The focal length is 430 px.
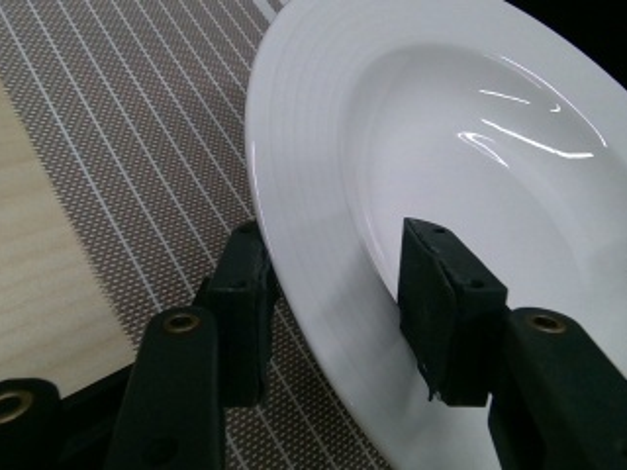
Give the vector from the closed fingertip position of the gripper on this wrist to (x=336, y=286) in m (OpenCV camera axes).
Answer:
(-0.002, 0.004, -0.020)

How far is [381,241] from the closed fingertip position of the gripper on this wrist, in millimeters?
33

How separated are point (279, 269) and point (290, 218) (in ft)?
0.041

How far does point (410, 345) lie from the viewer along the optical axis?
9.2 cm

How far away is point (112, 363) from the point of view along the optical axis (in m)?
0.130

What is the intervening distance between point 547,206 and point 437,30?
0.295 feet

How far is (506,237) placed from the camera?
175 millimetres

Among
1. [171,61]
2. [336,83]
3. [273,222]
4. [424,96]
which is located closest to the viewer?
[273,222]

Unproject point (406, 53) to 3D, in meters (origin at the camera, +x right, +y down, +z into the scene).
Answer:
(0.036, -0.071, 0.166)

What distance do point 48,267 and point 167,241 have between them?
0.040 metres

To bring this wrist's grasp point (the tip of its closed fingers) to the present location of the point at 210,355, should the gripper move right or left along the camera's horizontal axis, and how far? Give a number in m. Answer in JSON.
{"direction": "left", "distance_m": 0.022}

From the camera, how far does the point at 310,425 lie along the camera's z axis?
0.477 ft

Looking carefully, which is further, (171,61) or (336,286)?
(171,61)

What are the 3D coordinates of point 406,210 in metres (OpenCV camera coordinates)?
(0.034, -0.009, 0.158)

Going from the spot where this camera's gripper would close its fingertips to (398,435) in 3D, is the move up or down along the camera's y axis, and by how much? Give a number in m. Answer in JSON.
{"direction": "down", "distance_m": 0.031}

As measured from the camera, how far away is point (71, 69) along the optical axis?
0.591 feet

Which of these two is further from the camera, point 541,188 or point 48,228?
point 541,188

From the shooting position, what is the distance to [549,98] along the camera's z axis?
0.626 feet

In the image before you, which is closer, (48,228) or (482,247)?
(48,228)

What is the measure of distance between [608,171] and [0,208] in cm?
24.2

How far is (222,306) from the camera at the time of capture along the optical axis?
0.242ft

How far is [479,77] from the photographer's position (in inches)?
7.23

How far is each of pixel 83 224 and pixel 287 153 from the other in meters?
0.090

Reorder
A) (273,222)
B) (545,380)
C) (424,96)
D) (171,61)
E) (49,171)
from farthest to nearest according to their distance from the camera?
(171,61)
(424,96)
(49,171)
(273,222)
(545,380)

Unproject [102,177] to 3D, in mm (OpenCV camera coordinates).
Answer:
(-81, -22, 160)

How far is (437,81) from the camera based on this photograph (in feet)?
0.582

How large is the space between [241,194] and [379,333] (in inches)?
4.34
